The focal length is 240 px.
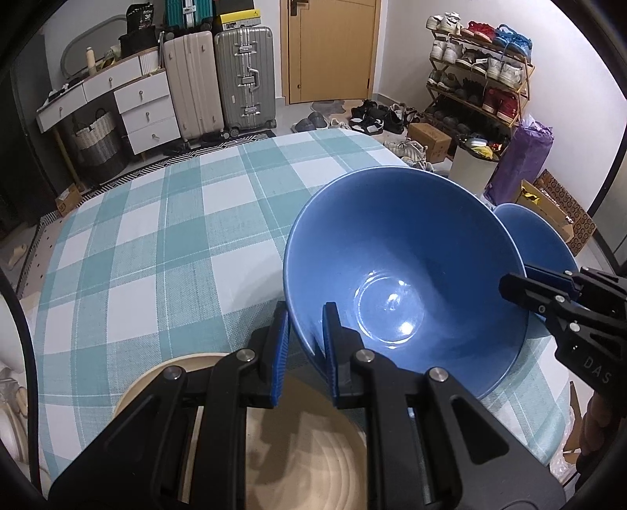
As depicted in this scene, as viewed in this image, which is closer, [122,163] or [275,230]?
[275,230]

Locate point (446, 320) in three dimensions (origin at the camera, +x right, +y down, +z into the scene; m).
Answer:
(0.110, 0.060, 0.160)

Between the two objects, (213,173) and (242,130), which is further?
(242,130)

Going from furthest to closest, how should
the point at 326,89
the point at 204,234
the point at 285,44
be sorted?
the point at 326,89 > the point at 285,44 > the point at 204,234

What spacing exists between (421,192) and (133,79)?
75.66 inches

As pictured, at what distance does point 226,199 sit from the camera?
38.3 cm

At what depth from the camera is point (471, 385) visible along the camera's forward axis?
0.099 m

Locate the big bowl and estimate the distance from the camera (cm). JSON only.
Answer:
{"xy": [404, 275], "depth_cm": 19.1}

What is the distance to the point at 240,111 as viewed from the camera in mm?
1537

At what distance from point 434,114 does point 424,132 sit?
1.162 feet

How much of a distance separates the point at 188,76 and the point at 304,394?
5.924 feet

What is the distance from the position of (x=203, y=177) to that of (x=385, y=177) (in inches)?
14.85

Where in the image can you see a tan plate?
(314,463)

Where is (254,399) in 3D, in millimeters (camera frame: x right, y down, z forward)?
(-16, 47, 62)

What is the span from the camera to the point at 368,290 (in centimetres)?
19.0

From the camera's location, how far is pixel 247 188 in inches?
15.91

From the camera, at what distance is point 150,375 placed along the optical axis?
0.155m

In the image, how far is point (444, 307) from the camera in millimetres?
168

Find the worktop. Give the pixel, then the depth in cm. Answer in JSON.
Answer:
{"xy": [157, 243], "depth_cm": 31.5}

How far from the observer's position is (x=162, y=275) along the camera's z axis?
10.99 inches
